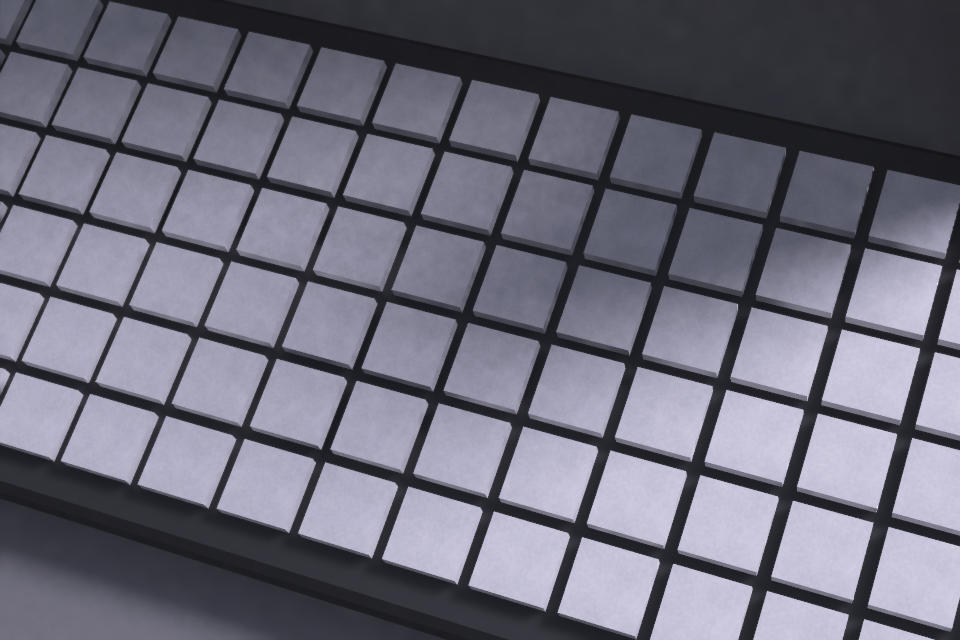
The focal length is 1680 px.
In camera coordinates, the surface at (x=64, y=294) has a depth of 15.1 inches.
The real-world distance between the surface at (x=707, y=556) and the surface at (x=64, y=294) is approximately 6.2 inches.
Between the surface at (x=707, y=556) and the surface at (x=117, y=252), the object deeper in the scene is the surface at (x=117, y=252).
The surface at (x=610, y=510) sits 13.4 inches from the camera.
